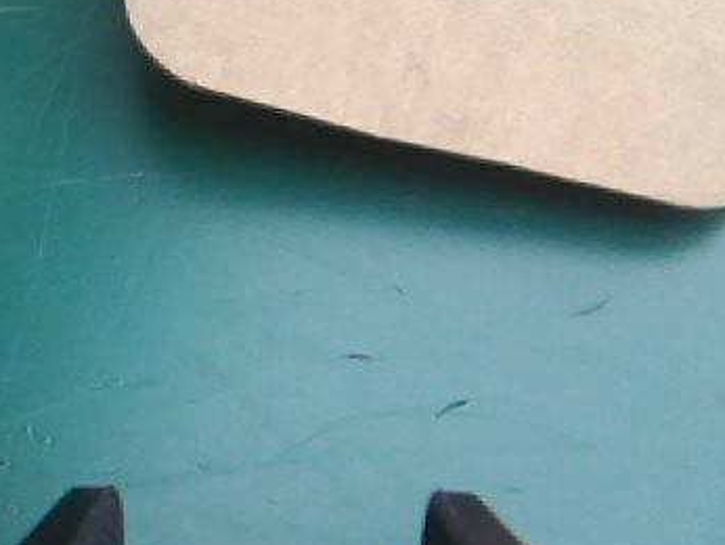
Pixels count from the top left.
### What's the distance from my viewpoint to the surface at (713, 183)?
~18.0 cm.

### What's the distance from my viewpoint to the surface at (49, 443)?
~15.6 cm.

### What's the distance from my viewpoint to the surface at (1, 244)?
~16.8 cm.

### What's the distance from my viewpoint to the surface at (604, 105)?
~18.2 cm.

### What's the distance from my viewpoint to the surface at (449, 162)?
~18.6 cm.

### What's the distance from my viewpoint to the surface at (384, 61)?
~17.8 cm.

